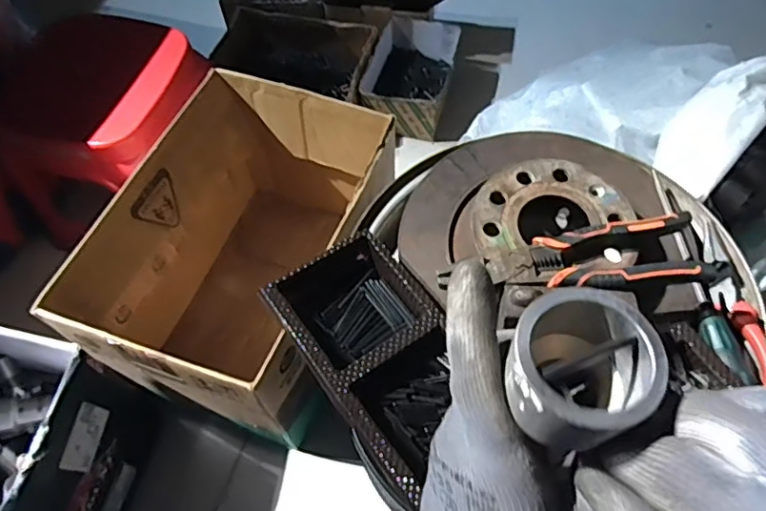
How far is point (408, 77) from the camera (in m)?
1.027
